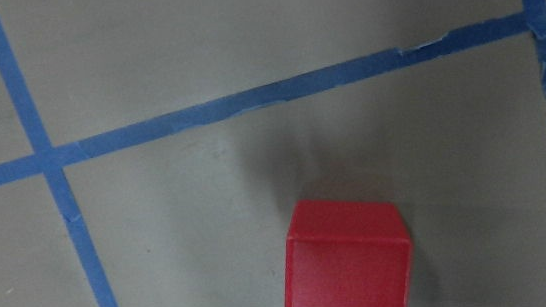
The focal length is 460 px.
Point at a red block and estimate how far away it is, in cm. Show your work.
Position in the image: (347, 274)
Edges: (285, 272), (409, 277)
Apparent size = sqrt((409 - 285)^2 + (277 - 272)^2) = 124 px
Physical size: about 4.9 cm
Distance = focal length * physical size / apparent size = 460 * 4.9 / 124 = 18.2 cm
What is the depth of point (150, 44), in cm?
21.1
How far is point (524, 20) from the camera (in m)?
0.204
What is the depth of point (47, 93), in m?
0.217
